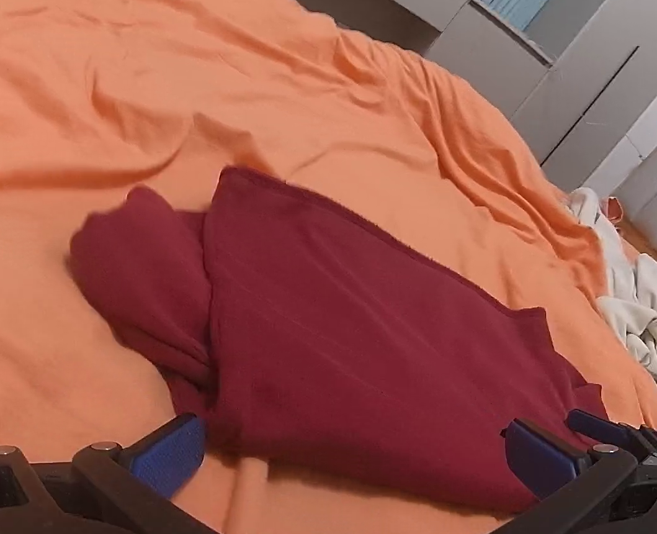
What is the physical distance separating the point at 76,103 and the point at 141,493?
1.267ft

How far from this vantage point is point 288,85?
0.734 meters

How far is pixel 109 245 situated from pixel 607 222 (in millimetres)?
1190

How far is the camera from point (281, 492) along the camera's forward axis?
0.164 metres

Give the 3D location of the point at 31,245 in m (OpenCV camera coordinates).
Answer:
(-0.158, -0.015, 0.210)

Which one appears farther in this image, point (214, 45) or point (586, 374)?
point (214, 45)

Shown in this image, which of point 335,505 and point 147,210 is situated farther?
point 147,210

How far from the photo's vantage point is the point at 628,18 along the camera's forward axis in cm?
153.5

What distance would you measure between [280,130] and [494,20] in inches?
60.11

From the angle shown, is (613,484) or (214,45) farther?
(214,45)

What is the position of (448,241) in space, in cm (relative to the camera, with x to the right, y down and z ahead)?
(15.5, -3.5, 58.6)

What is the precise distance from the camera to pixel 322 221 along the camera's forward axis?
1.224ft

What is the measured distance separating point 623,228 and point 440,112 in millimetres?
969

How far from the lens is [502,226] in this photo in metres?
0.801

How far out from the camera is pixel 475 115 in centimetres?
89.5

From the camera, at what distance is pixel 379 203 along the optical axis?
1.813 ft

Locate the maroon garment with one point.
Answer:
(339, 329)

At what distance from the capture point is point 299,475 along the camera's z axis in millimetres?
176
